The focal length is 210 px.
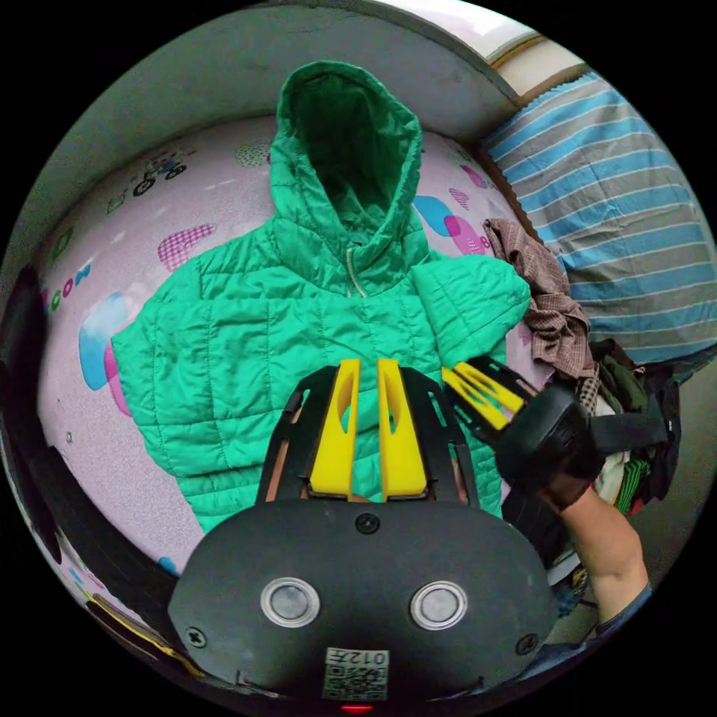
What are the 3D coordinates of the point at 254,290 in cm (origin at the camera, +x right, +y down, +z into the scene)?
(-11.9, -8.2, 20.5)

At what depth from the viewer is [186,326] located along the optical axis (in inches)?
6.38

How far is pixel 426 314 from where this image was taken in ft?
0.90

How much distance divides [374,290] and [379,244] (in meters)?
0.06

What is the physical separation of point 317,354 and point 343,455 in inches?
6.25

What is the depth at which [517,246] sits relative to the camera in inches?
13.83

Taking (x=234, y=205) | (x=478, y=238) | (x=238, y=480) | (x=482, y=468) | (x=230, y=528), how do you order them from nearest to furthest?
(x=230, y=528), (x=238, y=480), (x=234, y=205), (x=482, y=468), (x=478, y=238)

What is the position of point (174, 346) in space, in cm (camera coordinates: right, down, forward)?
(-18.5, -1.9, 15.6)

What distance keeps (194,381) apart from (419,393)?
19.9 centimetres

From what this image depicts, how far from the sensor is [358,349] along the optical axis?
0.772 ft

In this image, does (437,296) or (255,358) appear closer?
(255,358)

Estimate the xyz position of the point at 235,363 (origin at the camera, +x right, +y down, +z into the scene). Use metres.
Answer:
(-0.125, -0.002, 0.184)

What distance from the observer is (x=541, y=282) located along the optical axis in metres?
0.38

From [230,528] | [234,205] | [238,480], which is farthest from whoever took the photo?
[234,205]

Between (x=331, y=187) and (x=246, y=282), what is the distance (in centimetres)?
20.6

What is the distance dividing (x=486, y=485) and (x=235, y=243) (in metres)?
0.54

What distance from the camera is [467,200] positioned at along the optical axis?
0.45m

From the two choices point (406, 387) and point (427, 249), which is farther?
point (427, 249)

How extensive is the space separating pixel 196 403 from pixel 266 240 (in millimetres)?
194

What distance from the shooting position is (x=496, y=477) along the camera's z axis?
0.31 metres

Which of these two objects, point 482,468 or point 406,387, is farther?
point 482,468

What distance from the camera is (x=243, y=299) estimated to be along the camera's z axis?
194 mm

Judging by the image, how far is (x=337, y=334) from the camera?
0.23 metres
